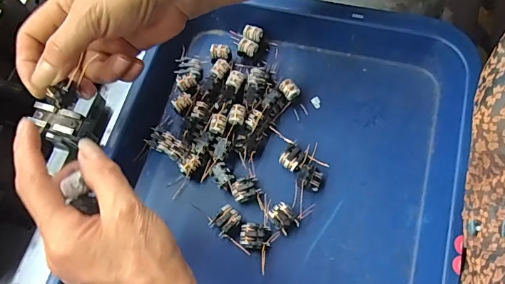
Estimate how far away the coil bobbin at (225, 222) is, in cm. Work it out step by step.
Opposite edges: (212, 228), (236, 209)
Real size ≈ 2.6 cm
Apparent size = √((236 - 212)² + (228 - 209)²) = 31 px
Focal length ≈ 410 px
Depth = focal length × real size / apparent size = 410 × 2.6 / 31 = 34.4 cm
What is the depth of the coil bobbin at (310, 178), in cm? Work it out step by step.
Opposite edges: (300, 168), (320, 189)
Real size ≈ 2.5 cm
Apparent size = √((320 - 300)² + (189 - 168)²) = 29 px
Depth = focal length × real size / apparent size = 410 × 2.5 / 29 = 35.3 cm
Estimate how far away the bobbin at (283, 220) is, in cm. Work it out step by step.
Opposite edges: (269, 209), (288, 234)
Real size ≈ 2.6 cm
Apparent size = √((288 - 269)² + (234 - 209)²) = 31 px
Depth = focal length × real size / apparent size = 410 × 2.6 / 31 = 34.4 cm
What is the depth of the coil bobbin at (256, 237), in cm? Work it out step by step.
Opposite edges: (239, 235), (270, 235)
Real size ≈ 2.6 cm
Apparent size = 270 - 239 = 31 px
Depth = focal length × real size / apparent size = 410 × 2.6 / 31 = 34.4 cm
